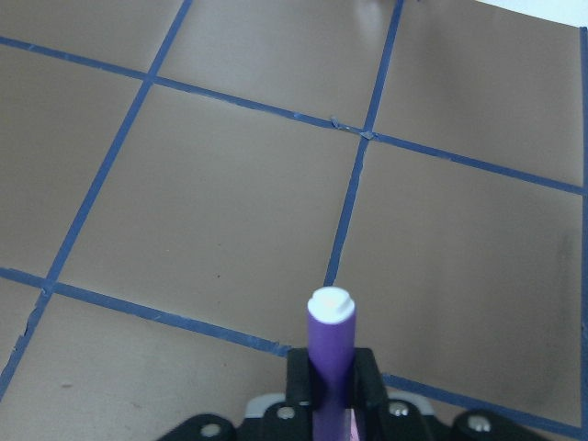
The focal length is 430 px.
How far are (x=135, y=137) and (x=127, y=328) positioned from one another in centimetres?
19.4

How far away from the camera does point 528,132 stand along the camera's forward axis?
47.1 cm

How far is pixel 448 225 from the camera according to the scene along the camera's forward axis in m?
0.425

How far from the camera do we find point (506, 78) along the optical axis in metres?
0.496

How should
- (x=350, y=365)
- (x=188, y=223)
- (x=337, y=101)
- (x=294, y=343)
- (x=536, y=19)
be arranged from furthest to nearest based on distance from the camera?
(x=536, y=19) > (x=337, y=101) > (x=188, y=223) > (x=294, y=343) > (x=350, y=365)

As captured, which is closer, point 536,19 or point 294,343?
point 294,343

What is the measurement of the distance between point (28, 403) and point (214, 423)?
325mm

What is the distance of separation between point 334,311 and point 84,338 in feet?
1.033

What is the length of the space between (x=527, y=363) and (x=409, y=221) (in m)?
0.164

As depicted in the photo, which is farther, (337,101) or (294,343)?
(337,101)

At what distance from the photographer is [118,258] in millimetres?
393

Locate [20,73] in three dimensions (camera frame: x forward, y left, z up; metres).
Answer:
(0.459, 0.299, 0.161)

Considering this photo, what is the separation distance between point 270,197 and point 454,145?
207 millimetres

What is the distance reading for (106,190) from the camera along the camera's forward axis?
1.368 feet

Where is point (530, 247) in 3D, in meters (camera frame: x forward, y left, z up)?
(0.422, -0.232, -0.025)

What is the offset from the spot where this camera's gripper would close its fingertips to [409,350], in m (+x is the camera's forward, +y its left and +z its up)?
(0.219, -0.088, -0.057)

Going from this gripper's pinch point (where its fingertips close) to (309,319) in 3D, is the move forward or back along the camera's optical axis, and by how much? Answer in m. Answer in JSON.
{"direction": "back", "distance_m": 0.025}

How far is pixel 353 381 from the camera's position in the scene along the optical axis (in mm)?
146

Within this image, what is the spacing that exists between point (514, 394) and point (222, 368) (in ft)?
0.834

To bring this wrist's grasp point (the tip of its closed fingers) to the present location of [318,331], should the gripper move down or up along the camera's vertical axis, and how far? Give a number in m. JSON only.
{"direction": "up", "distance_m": 0.024}

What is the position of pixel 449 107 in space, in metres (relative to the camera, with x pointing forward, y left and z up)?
(0.477, -0.171, 0.129)

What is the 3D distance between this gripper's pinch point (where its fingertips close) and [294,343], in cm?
22.1

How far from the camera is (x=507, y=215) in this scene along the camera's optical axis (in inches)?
17.05

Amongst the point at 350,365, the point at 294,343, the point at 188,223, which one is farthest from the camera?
the point at 188,223

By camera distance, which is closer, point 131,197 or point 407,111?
point 131,197

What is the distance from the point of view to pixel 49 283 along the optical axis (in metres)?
0.382

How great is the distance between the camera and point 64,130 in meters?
0.438
